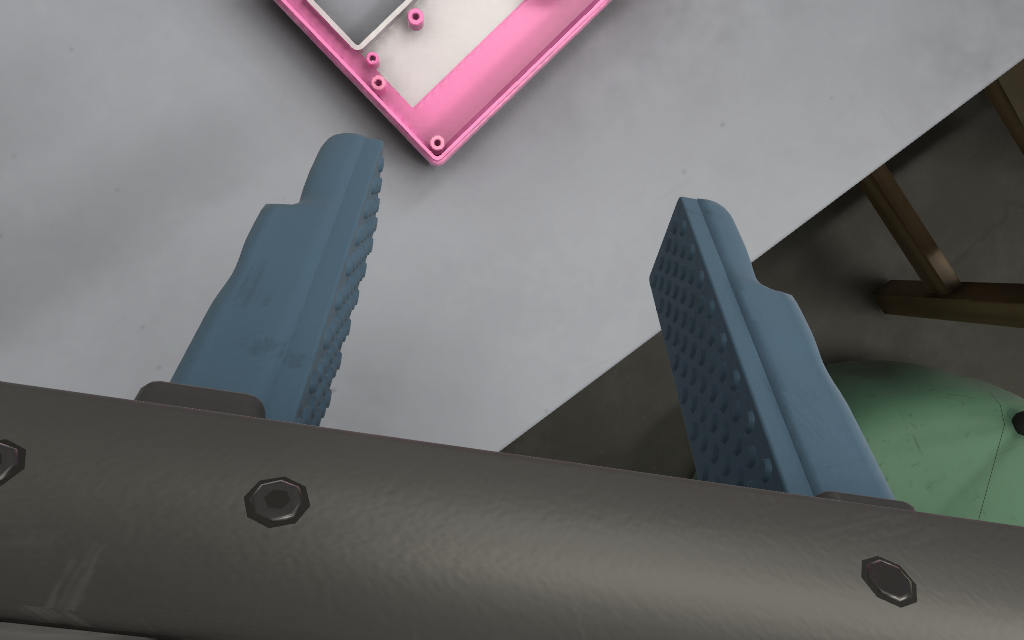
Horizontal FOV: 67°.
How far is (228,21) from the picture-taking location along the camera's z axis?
263 mm

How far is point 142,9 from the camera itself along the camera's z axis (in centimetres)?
26.0

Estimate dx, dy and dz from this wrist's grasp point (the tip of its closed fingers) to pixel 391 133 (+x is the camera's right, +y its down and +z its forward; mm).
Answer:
(-44, -44, 120)

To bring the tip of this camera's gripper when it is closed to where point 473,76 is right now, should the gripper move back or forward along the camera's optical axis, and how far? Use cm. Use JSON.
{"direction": "forward", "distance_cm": 11.5}

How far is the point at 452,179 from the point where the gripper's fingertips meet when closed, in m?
0.129

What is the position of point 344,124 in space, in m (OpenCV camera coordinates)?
(-0.058, -0.068, 0.270)

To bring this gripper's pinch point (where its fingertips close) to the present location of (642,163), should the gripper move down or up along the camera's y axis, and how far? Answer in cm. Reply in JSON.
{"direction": "up", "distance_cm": 3.6}

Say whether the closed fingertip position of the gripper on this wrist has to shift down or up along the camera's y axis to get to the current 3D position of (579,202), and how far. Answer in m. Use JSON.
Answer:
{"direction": "up", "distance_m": 0.021}

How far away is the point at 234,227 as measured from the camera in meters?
0.268

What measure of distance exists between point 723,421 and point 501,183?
18.0cm

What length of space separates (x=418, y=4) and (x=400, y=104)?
1.35 inches

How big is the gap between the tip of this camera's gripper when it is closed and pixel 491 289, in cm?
12.8

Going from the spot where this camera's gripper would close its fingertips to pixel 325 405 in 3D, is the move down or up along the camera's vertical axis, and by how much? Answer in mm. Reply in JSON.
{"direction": "down", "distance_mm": 33}

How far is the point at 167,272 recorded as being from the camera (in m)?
0.267

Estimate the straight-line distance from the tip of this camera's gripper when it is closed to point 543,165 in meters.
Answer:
0.131

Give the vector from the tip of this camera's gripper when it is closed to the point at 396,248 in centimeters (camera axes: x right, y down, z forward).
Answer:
(-4.3, -0.4, 12.3)

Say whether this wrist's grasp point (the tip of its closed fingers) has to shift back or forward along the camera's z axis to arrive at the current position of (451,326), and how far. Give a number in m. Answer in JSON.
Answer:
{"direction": "forward", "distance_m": 0.127}

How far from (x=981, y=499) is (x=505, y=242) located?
2.767ft

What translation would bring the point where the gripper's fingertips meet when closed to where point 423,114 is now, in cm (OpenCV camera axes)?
(-3.3, -4.9, 11.4)

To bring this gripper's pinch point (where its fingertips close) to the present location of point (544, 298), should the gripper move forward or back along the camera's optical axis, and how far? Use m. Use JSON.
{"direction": "forward", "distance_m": 0.130}
